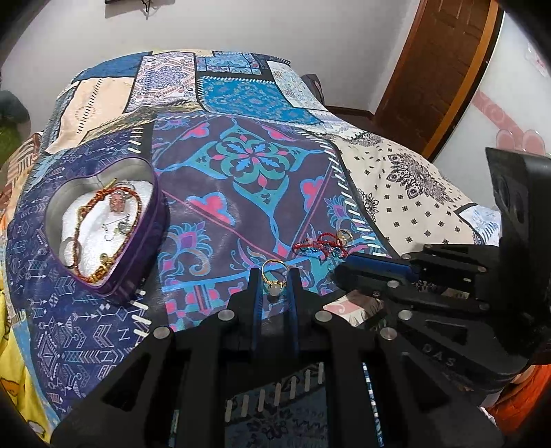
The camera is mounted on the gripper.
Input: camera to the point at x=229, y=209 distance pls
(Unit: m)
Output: That's 0.161 meters.
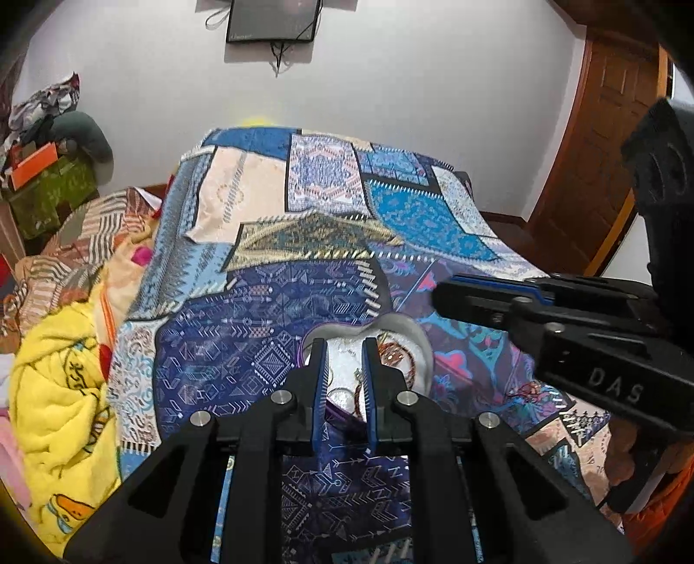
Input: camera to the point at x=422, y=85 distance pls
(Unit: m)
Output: That's 1.109 meters.
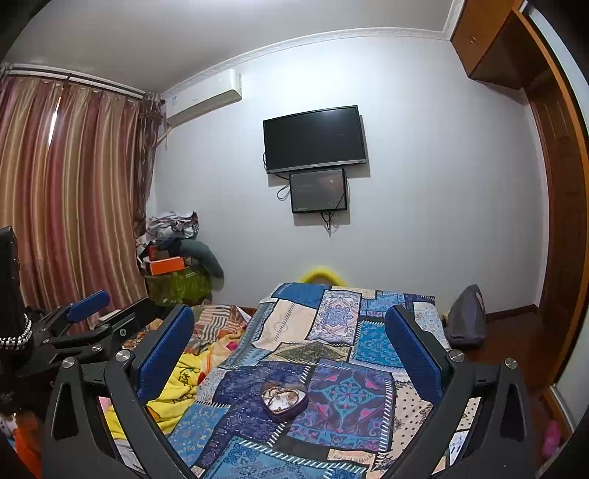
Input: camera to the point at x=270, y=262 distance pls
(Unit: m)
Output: That's 1.817 meters.
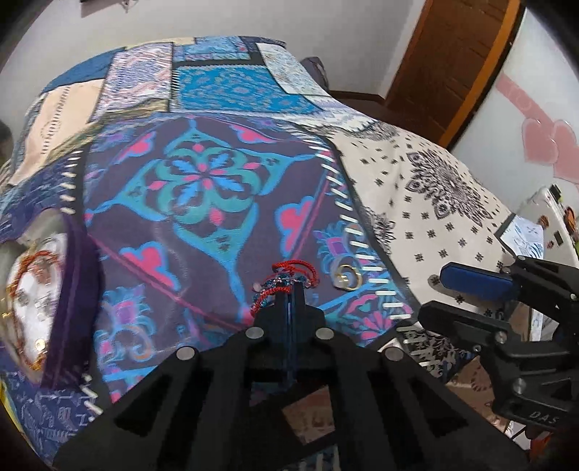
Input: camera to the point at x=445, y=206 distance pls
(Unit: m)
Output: That's 0.150 meters.
